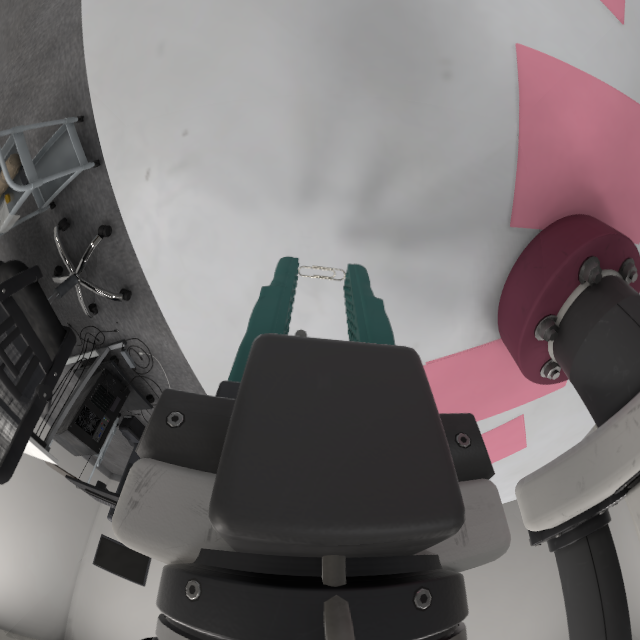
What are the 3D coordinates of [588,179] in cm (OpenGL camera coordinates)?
(23.0, 12.0, -14.7)

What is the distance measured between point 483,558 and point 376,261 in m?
0.198

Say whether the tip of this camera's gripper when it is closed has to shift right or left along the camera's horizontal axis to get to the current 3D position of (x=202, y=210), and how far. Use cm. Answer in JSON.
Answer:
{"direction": "left", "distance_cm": 8.8}

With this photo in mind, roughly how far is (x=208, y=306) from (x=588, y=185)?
0.357 meters

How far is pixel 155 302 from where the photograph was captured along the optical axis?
45.44 inches

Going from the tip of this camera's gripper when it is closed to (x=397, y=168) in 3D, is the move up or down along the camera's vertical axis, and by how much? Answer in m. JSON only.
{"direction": "up", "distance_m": 0.074}

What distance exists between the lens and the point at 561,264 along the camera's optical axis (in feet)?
0.506

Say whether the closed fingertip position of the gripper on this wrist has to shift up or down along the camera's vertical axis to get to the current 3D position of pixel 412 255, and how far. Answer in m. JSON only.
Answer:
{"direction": "up", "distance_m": 0.021}

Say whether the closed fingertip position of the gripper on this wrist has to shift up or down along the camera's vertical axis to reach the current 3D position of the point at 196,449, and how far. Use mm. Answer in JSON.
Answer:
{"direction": "down", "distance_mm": 54}

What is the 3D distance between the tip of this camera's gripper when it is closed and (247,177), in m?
0.087

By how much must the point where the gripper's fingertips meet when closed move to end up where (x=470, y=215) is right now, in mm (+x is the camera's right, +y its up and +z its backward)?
(111, 50, -18)

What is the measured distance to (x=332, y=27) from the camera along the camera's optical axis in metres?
0.112

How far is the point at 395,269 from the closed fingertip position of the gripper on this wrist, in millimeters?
75

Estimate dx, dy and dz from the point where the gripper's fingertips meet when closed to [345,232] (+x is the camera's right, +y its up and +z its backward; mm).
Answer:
(17, 35, -32)

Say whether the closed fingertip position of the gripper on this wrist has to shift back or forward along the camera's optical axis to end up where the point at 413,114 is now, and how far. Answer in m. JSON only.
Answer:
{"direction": "back", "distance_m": 0.021}

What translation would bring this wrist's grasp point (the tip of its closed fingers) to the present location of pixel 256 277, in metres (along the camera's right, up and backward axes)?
(-0.051, 0.006, -0.055)

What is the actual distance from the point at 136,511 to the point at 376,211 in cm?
20.1

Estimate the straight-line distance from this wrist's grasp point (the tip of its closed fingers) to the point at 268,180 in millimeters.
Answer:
77

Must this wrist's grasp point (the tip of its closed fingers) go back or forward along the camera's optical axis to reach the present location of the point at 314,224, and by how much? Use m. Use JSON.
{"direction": "forward", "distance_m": 0.029}

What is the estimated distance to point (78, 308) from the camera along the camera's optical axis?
1.187m
